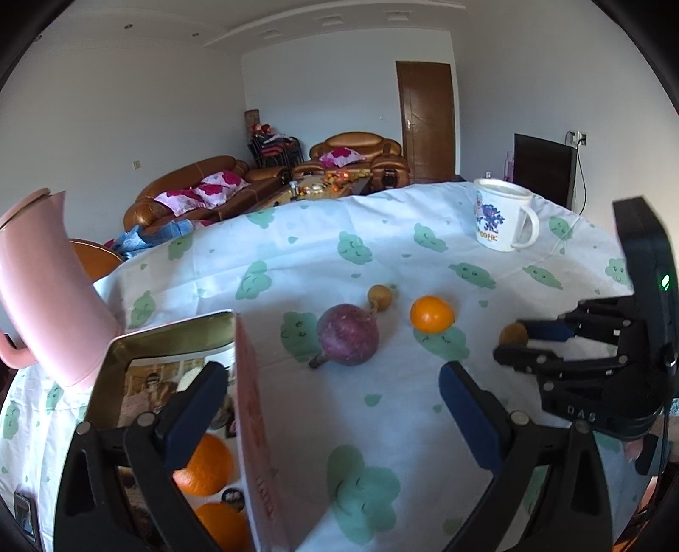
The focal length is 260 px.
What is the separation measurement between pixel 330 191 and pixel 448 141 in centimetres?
296.5

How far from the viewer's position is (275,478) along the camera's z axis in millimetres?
135

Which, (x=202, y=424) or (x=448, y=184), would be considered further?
(x=448, y=184)

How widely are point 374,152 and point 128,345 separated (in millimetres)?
3718

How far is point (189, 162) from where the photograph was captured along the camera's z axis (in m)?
2.642

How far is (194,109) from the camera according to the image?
2.483m

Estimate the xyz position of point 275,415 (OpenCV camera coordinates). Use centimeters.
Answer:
(-4.3, 9.5, 17.7)

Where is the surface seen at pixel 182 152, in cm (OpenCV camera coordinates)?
(-184.1, -170.7, 248.2)

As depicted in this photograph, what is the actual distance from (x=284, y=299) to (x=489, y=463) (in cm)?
26.4

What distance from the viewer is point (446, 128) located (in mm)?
3256

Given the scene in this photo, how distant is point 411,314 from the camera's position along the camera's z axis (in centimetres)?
22.5

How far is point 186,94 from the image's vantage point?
2258 millimetres

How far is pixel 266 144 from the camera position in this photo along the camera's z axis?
3.477 metres

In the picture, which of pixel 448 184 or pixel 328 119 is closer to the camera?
pixel 448 184

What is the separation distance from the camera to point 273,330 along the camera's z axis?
0.835 feet

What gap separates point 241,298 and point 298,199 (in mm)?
1601

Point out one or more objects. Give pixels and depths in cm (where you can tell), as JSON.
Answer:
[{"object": "purple round fruit", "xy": [348, 333], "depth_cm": 18.5}, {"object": "orange", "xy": [432, 314], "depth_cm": 21.4}, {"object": "open tin", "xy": [170, 336], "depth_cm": 21.1}, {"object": "small brownish fruit", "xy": [380, 295], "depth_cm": 25.5}, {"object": "pink kettle", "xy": [47, 288]}]

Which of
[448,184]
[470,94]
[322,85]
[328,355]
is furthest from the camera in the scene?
[322,85]
